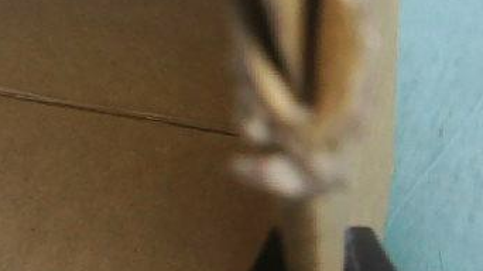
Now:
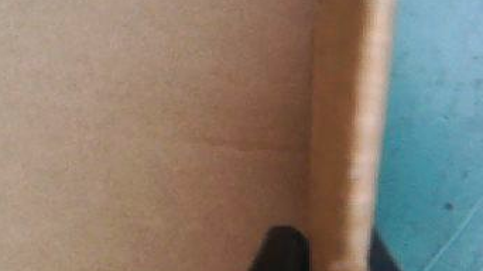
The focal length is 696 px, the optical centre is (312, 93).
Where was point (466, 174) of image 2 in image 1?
[451, 113]
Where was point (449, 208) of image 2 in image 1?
[441, 134]
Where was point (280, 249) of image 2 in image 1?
on the gripper
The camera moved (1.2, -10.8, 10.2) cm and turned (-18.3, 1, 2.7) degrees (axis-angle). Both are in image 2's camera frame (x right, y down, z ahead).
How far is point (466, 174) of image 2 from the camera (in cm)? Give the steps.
In image 1: (451, 113)
Lens distortion: small
With the camera's turn undone = (451, 113) rotated by (18.3, -1, -2.7) degrees = (440, -122)
Parallax in y = -122 - 174 = -296 px
Pixels from centre = -122 - 93 = -215 px
Depth = (focal length · move down - pixels from centre · move ahead) / parallax = (696 · (-10.8) - (-215) · 10.2) / (-296) = (-7516.8 - (-2193)) / (-296) = -5323.8 / (-296) = 18.0 cm
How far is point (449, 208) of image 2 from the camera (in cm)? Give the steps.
In image 1: (441, 134)
Lens distortion: small
With the camera's turn undone = (441, 134) rotated by (18.3, -1, -2.7) degrees = (429, -98)
Parallax in y = -98 - 208 = -306 px
Pixels from centre = -98 - 93 = -191 px
Depth = (focal length · move down - pixels from centre · move ahead) / parallax = (696 · (-10.8) - (-191) · 10.2) / (-306) = (-7516.8 - (-1948.2)) / (-306) = -5568.6 / (-306) = 18.2 cm
